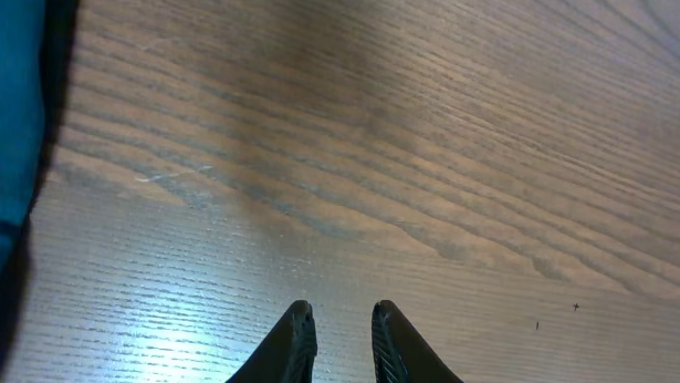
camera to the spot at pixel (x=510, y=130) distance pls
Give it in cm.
25.6 cm
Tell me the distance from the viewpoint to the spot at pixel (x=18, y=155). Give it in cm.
16.6 cm
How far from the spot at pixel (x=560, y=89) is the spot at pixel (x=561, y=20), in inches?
2.1 in
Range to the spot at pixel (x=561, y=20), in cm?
26.8 cm
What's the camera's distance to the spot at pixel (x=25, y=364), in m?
0.182 m
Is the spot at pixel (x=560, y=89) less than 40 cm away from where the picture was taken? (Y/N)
Y
